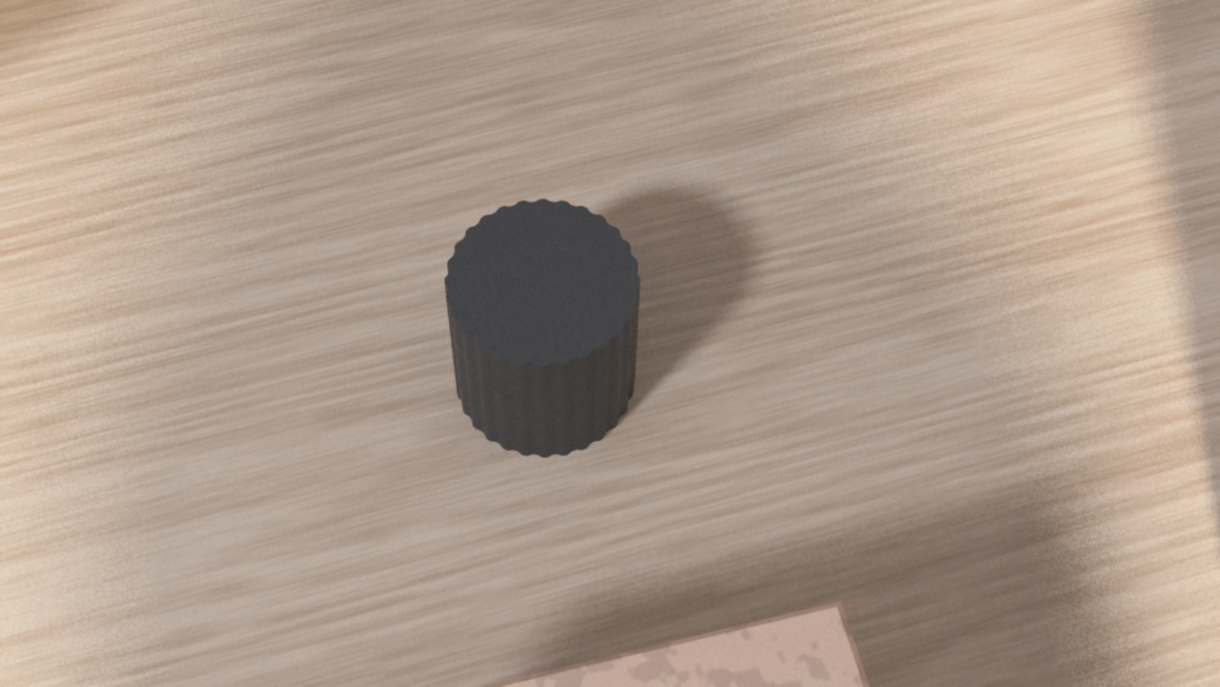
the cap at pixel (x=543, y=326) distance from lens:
26.2 centimetres
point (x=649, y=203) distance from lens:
30.6 centimetres
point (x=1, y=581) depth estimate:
27.3 centimetres
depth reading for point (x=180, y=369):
29.0 centimetres
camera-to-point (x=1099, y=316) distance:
29.7 centimetres
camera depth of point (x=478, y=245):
26.9 centimetres
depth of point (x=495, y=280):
26.6 centimetres
